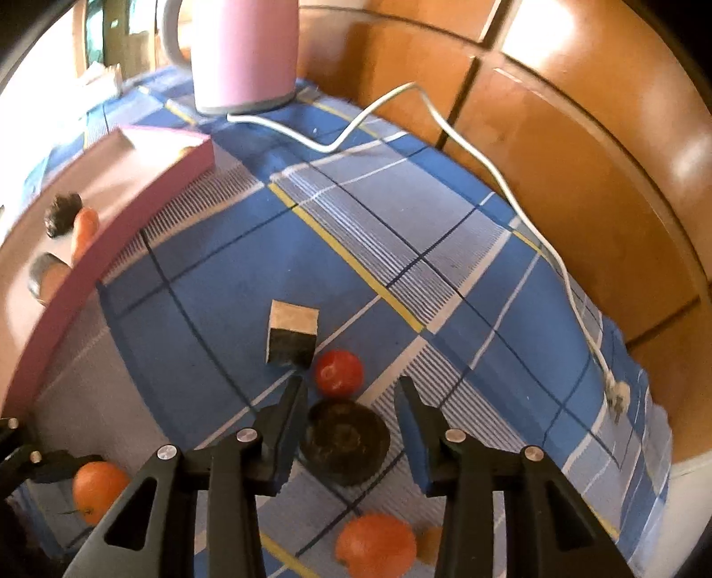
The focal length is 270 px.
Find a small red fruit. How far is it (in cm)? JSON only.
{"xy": [339, 372], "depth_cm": 13.0}
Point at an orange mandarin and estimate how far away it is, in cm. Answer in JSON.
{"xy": [376, 544], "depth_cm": 8.4}
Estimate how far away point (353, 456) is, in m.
0.113
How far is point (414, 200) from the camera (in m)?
0.231
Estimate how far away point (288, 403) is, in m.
0.092
